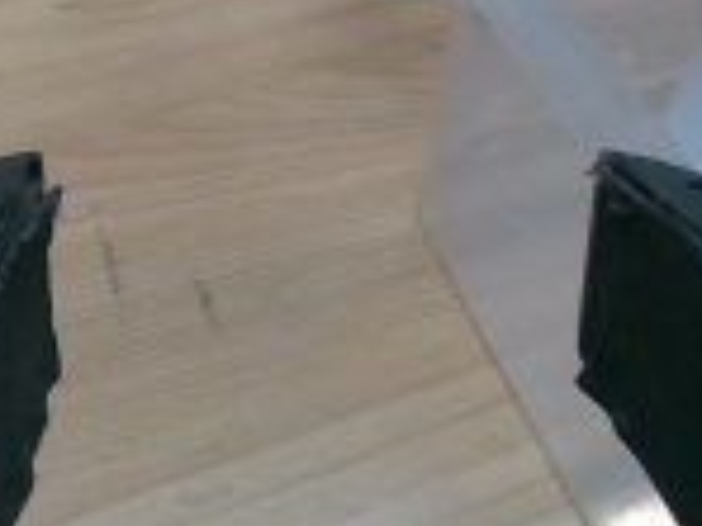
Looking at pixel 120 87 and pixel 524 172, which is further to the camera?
pixel 120 87

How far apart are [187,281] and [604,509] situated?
4.39 inches

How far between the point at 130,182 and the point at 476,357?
0.104 metres

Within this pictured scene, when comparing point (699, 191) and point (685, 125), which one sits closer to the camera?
point (699, 191)

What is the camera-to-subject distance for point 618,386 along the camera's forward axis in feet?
0.343

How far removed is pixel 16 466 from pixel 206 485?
15.1 centimetres

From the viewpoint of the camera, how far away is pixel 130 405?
245mm

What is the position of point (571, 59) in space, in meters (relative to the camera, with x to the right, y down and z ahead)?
(0.038, -0.036, 0.183)

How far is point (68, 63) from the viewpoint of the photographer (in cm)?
30.3

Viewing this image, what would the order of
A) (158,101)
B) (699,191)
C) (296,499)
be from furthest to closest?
(158,101) → (296,499) → (699,191)

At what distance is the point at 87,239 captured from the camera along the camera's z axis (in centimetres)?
27.0

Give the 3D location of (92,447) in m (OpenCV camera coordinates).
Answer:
(-0.061, 0.043, 0.238)

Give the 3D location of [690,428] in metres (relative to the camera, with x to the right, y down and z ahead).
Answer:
(0.028, 0.014, 0.092)

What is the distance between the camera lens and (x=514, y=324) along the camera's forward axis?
266 mm

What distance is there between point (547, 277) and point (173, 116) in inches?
4.48

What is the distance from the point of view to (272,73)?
0.308 m

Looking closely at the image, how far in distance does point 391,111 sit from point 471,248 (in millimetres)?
55

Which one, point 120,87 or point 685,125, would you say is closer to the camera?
point 685,125

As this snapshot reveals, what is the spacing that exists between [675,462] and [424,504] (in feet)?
0.492

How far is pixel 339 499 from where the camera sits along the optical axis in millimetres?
238

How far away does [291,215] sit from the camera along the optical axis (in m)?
0.280

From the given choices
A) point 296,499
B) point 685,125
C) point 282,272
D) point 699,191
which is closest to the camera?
point 699,191

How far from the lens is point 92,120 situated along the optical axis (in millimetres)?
292
